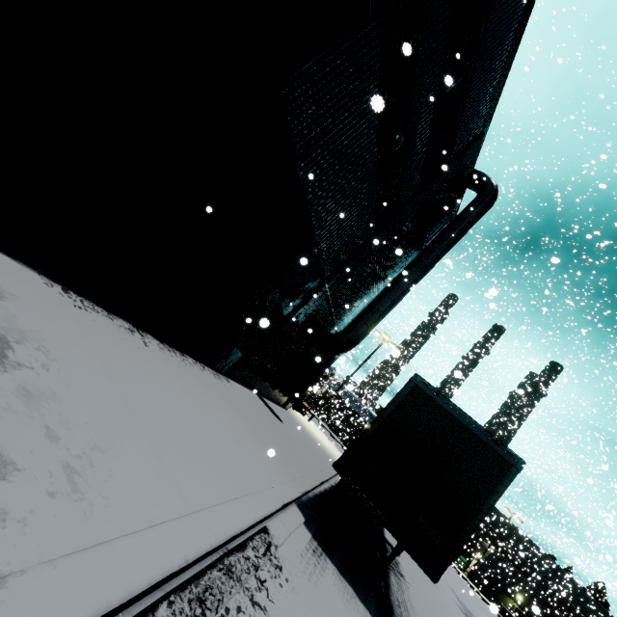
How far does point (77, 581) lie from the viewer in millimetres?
1678

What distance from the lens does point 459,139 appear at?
41.2 ft

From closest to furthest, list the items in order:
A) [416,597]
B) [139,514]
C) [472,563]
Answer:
[139,514] → [416,597] → [472,563]

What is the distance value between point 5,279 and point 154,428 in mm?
2471

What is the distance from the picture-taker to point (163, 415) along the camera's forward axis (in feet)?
13.8

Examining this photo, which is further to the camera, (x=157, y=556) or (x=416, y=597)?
(x=416, y=597)

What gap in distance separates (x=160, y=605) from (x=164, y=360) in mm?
4601

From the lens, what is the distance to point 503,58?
1097 centimetres

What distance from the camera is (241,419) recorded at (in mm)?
7645

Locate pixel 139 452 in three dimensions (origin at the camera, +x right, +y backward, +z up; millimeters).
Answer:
(-1702, -3104, -1450)

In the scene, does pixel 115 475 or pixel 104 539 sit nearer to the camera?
pixel 104 539

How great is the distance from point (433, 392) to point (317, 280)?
5.91m

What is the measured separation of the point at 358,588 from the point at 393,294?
34.6 ft

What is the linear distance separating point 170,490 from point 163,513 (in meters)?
0.36

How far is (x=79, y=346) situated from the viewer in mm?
3846

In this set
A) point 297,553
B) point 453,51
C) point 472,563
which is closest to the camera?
point 297,553

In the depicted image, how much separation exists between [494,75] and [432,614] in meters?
18.2

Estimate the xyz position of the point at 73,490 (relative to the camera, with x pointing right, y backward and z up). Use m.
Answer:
(-1.64, -2.15, -1.27)

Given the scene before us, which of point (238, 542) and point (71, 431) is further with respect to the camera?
point (238, 542)

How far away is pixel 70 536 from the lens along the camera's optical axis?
1886 millimetres

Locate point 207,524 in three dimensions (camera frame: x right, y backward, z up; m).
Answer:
(-0.99, -3.03, -2.13)

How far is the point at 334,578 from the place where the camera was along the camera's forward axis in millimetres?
5418

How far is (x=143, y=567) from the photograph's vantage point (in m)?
2.09
